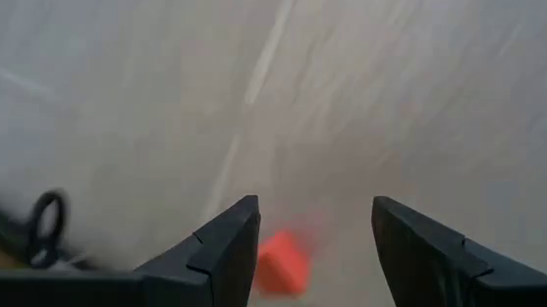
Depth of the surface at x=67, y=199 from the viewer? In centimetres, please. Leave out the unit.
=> 24.1
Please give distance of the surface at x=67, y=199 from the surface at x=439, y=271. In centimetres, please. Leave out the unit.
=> 26.0
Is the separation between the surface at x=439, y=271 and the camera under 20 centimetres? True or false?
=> true
